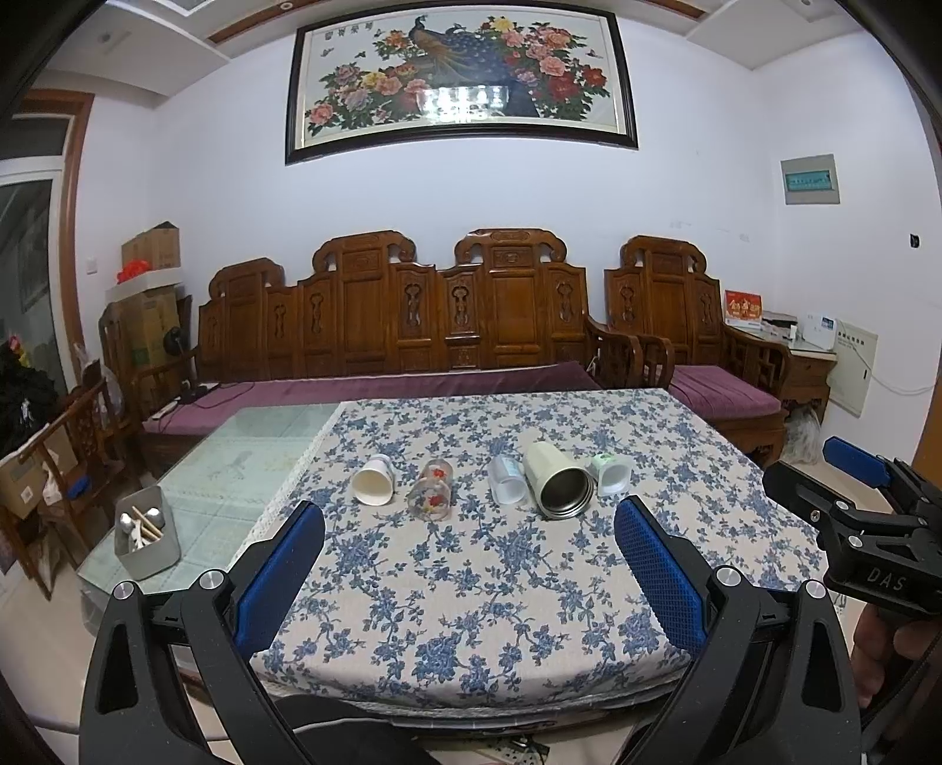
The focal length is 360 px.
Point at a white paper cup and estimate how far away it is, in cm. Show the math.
Location: (372, 483)
Edge pixels: (361, 467), (391, 498)
Apparent span = sqrt((391 - 361)^2 + (498 - 467)^2) = 43 px
True span ≈ 7.2 cm
Distance = focal length * true span / apparent span = 360 * 7.2 / 43 = 60.3 cm
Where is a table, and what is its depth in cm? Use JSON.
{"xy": [248, 453], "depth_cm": 75.6}
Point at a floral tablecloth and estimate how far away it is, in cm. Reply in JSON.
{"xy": [471, 589], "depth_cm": 41.9}
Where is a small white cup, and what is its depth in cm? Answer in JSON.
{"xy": [613, 472], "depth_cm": 57.5}
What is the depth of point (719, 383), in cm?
129.5
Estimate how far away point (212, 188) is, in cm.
142.6
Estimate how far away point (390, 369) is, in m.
1.674
